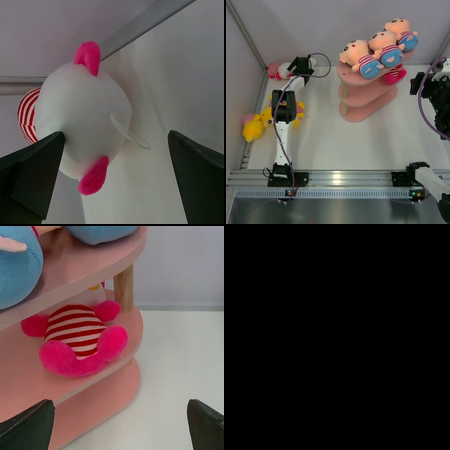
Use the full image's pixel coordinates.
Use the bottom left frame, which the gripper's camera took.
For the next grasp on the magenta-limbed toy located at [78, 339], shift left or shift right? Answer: left
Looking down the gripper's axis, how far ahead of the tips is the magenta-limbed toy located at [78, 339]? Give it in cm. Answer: 15.8 centimetres
